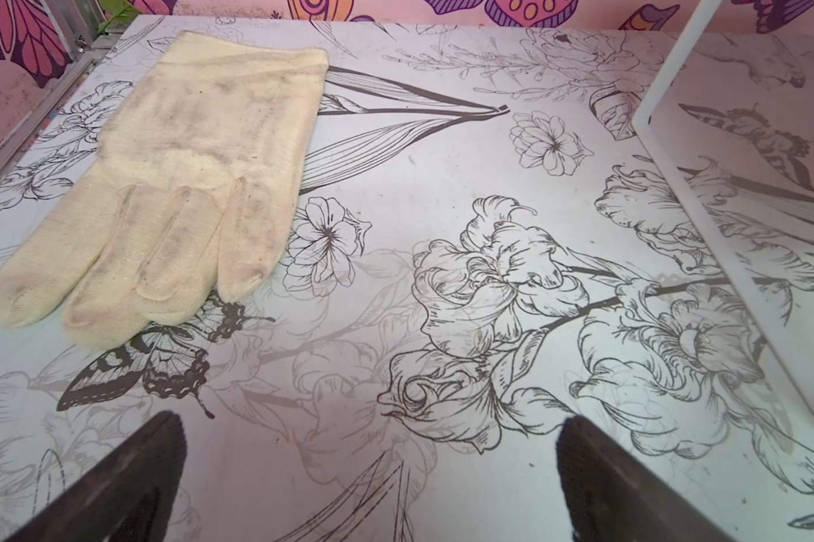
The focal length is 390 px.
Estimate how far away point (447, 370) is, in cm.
17.4
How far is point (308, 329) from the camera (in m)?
0.185
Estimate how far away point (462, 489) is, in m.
0.147
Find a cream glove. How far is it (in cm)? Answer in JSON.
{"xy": [179, 208], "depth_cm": 21.3}
